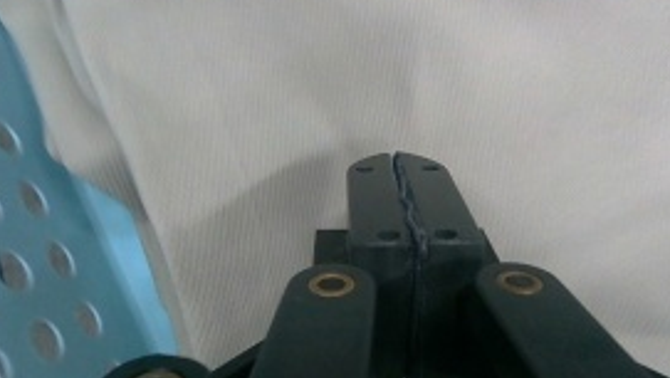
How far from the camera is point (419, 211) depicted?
3.79 inches

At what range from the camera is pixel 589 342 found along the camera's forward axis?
0.064 metres

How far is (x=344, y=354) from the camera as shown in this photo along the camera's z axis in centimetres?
6.3

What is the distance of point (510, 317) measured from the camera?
7.0cm

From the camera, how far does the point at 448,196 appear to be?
4.03 inches

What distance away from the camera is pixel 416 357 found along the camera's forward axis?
8.9 centimetres

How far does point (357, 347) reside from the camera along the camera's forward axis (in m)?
0.065

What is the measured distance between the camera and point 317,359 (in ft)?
0.207

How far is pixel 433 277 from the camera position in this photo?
8.6 cm
